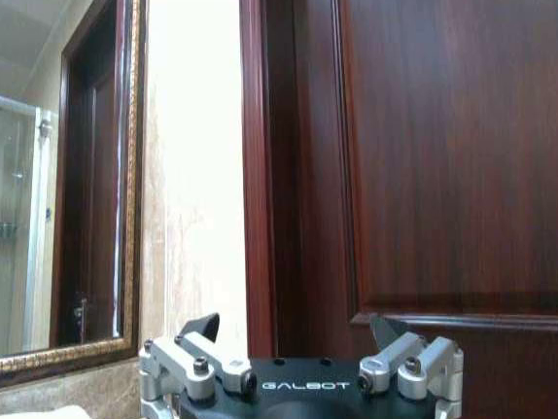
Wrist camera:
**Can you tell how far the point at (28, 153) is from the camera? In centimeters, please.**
219.1

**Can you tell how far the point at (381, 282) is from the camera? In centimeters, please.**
63.9

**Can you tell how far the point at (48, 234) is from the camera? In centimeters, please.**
186.6

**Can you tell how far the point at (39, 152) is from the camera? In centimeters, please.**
220.2

